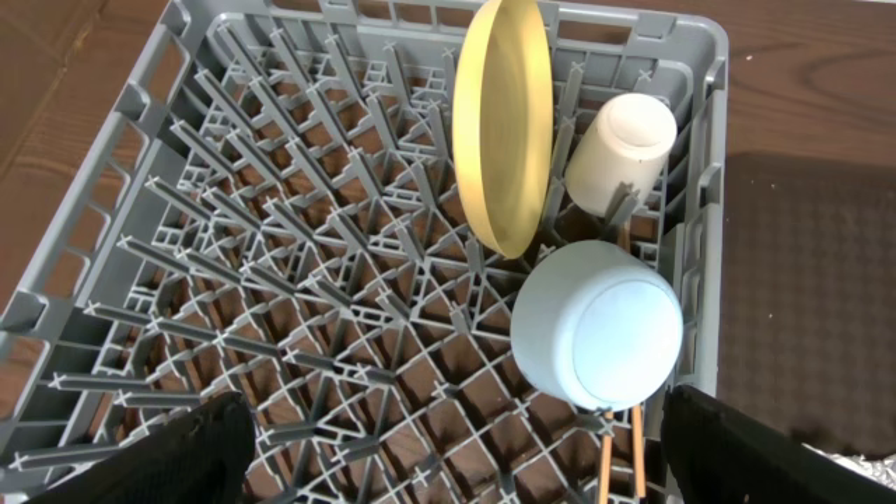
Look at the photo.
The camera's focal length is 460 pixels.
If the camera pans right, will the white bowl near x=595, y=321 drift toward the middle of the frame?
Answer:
Yes
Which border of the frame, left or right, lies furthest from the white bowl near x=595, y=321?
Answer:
Left
